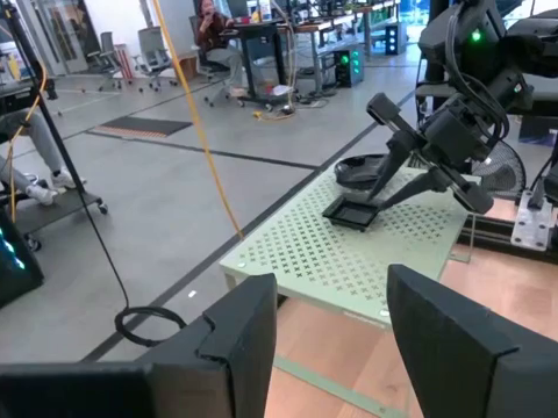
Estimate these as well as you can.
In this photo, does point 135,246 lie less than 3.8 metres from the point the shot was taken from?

yes

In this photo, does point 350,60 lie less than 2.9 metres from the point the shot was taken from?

no

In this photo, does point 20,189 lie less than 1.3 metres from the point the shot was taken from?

no

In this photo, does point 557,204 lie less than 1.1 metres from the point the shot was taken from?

yes

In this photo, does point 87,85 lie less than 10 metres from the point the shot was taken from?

yes

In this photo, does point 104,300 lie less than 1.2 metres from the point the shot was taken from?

no

